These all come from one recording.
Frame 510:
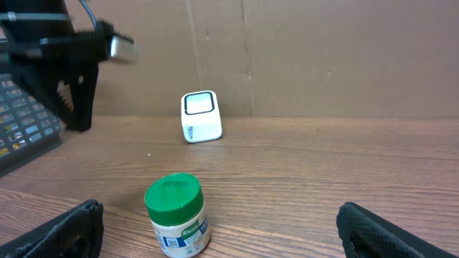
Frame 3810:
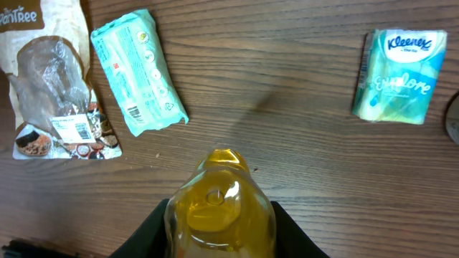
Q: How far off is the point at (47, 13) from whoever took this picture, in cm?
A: ~25.5 centimeters.
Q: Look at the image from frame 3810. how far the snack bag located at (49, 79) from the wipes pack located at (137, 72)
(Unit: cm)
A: ~12.3 centimeters.
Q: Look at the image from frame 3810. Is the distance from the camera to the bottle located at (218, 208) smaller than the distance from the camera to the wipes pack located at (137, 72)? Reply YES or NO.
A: YES.
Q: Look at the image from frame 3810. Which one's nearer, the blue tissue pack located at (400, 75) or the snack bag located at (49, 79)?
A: The blue tissue pack.
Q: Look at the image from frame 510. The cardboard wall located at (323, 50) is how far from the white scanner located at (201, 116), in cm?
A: ~31.5 centimeters.
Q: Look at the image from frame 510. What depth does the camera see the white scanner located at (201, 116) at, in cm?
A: ~53.9 centimeters.
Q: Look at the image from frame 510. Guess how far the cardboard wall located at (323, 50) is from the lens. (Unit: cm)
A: ~52.8 centimeters.
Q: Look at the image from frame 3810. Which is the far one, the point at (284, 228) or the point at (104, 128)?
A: The point at (104, 128).
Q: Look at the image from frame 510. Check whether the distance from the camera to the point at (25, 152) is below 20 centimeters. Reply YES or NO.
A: NO.
